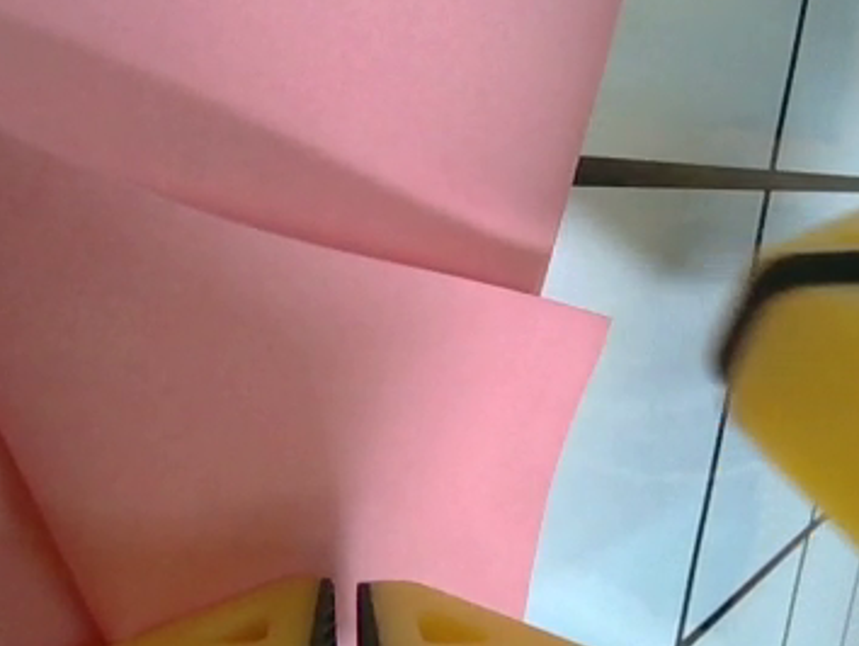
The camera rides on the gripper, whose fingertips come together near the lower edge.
Which direction, left or right, aligns the end effector with the pink sheet seen at (x=197, y=1)?

Left

